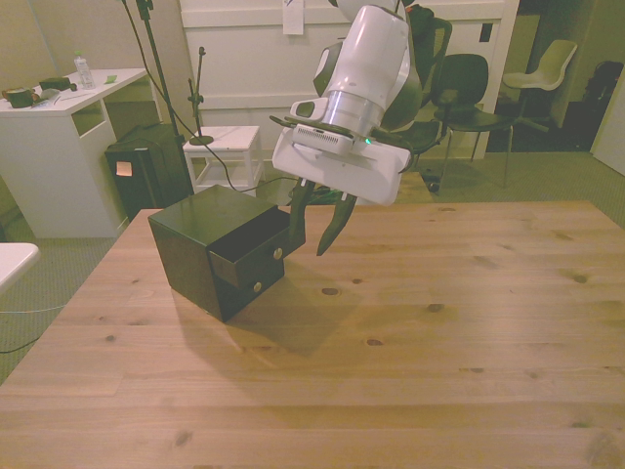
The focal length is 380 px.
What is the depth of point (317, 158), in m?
0.55
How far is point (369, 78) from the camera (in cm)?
50.7
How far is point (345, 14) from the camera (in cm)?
72.2
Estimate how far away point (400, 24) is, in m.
0.51
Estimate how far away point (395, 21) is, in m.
0.50
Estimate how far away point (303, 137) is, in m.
0.57
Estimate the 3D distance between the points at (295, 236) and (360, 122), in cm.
19.4
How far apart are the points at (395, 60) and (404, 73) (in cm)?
11.4
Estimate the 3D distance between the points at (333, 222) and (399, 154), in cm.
12.9
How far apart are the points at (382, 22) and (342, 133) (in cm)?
14.8
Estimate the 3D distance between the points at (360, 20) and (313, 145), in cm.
17.5
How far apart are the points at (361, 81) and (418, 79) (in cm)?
16.3
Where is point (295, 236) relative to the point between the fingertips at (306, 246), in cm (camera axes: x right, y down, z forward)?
-1.7, -1.5, 1.4
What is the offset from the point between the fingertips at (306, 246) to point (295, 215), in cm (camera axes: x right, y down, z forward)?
-1.6, -4.7, -0.1
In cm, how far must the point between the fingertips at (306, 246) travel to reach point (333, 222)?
6.2
